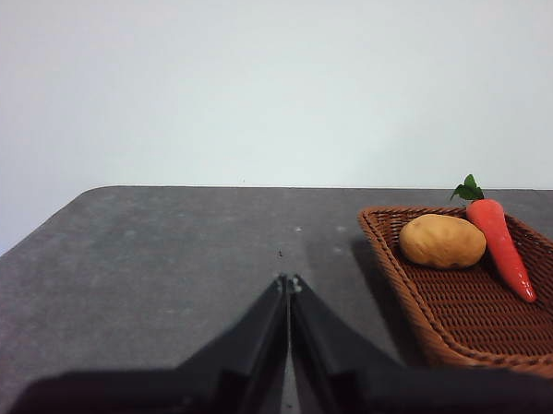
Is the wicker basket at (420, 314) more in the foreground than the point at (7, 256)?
yep
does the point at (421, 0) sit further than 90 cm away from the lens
nope
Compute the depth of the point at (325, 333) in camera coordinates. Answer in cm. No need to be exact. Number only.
9
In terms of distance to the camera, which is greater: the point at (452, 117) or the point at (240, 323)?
point at (452, 117)
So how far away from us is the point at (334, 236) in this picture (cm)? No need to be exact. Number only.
59
